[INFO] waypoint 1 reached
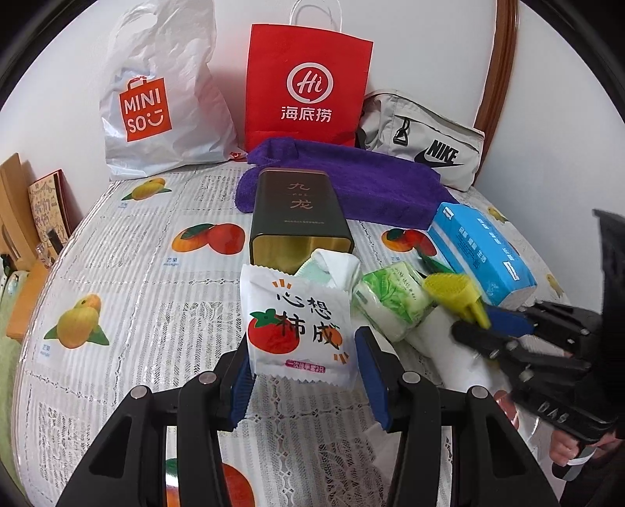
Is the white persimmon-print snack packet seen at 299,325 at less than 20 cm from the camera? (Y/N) Y
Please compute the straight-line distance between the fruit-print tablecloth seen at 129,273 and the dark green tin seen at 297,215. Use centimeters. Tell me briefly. approx 18.2 cm
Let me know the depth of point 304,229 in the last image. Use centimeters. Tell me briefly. Roughly 17.6 cm.
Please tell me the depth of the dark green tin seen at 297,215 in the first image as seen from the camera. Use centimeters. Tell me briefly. Roughly 18.8 cm from the viewpoint.
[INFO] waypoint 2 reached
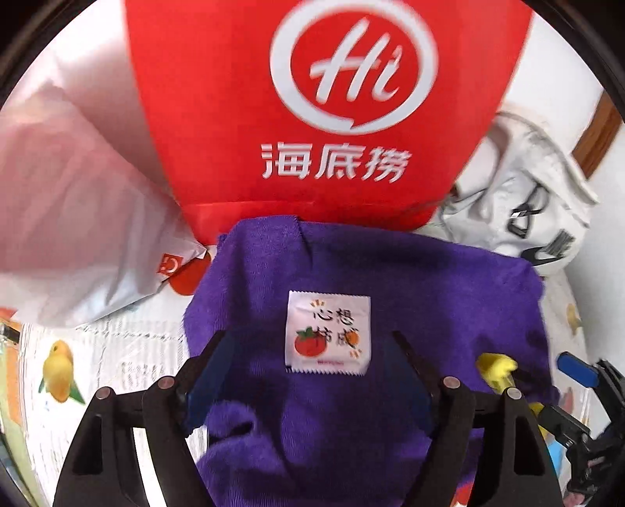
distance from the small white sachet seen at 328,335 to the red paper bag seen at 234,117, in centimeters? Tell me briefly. approx 15.4 cm
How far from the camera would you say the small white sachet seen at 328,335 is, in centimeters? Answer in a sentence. It's 17.1 cm away.
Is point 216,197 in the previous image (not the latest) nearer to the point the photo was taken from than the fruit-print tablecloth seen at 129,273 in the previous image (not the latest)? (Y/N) N
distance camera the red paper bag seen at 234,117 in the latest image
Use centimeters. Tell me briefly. Maybe 10.2 cm.
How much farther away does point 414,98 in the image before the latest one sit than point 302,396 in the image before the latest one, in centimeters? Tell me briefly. Around 22.7 cm, I think.
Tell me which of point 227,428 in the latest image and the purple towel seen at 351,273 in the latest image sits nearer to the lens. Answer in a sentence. Point 227,428 in the latest image sits closer.
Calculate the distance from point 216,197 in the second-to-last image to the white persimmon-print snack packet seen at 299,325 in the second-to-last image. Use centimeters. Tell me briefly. Straight line: 26.6 cm.
